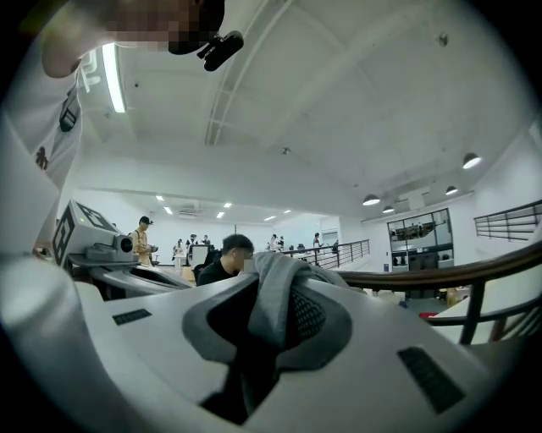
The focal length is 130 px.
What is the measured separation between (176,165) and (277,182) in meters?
2.277

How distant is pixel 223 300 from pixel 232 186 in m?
2.741

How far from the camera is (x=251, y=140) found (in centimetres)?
266.1

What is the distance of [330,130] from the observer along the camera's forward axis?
230.8 centimetres

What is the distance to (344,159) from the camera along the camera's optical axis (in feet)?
9.991

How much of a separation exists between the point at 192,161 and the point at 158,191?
886 millimetres

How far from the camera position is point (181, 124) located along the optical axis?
1838mm

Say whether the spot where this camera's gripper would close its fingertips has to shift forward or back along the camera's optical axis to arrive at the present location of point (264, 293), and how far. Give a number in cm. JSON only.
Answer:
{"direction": "back", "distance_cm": 1.9}

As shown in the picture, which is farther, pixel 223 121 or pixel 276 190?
pixel 276 190

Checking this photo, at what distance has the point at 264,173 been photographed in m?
2.990

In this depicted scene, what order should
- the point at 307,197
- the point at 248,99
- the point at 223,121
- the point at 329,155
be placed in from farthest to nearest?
the point at 307,197 > the point at 329,155 > the point at 223,121 > the point at 248,99

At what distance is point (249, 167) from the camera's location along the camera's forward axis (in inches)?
111.03

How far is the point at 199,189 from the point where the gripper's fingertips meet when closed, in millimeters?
2625

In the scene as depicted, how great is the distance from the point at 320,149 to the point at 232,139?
2.111m

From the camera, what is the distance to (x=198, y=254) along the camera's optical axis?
1.802 meters

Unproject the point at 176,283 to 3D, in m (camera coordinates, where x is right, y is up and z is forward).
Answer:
(-0.088, -0.066, 0.092)

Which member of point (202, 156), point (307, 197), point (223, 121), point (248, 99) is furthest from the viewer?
point (307, 197)

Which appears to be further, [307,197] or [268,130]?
[307,197]

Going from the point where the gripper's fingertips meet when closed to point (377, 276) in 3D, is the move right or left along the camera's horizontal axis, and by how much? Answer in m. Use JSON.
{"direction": "right", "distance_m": 0.497}

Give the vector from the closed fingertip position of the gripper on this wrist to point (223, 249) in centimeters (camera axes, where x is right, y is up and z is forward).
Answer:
(-35.0, -21.4, 78.7)

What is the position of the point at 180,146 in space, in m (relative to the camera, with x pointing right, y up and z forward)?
(-1.877, 1.371, 2.111)

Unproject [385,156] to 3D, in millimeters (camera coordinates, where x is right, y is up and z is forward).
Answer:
(3115, 1547, 2623)

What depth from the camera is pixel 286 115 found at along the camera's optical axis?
2056mm

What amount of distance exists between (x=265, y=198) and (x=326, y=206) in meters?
2.162

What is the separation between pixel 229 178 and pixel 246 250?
207.9cm

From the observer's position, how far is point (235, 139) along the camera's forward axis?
8.380 feet

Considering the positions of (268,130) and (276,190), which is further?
(276,190)
